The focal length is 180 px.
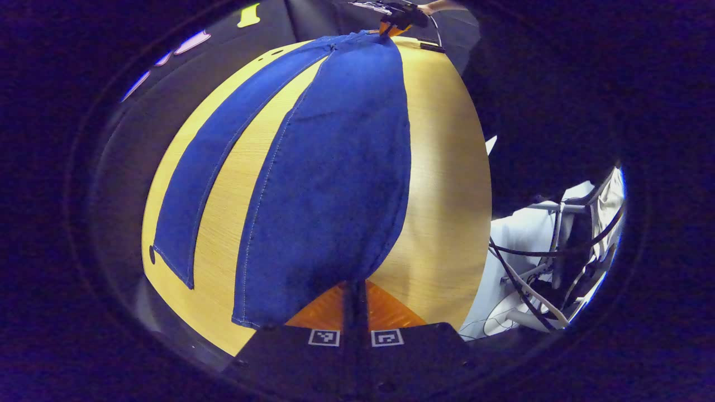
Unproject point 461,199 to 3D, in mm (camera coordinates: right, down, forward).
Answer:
(109, -5, 164)

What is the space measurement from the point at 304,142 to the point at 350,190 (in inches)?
3.60

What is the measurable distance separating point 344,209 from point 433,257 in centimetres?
10.0

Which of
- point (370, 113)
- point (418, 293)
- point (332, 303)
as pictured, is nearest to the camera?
point (332, 303)

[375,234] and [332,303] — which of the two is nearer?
[332,303]

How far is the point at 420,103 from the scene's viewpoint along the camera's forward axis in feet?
0.683

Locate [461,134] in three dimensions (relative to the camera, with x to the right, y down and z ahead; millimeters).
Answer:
(135, -103, 187)

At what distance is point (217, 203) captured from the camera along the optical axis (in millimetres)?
191

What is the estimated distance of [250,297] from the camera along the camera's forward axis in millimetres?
148

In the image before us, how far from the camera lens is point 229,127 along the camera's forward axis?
24.1cm

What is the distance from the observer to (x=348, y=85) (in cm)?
22.2

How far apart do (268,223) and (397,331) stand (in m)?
0.163

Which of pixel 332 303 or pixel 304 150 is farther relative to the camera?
pixel 304 150

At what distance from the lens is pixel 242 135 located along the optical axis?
0.745 ft

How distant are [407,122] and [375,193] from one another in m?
0.118

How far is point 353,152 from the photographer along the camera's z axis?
18.4 centimetres

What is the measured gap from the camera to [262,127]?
0.735 feet

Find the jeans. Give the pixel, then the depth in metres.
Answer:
(335, 167), 0.180 metres

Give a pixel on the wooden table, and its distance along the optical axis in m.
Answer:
(447, 196), 0.167 m
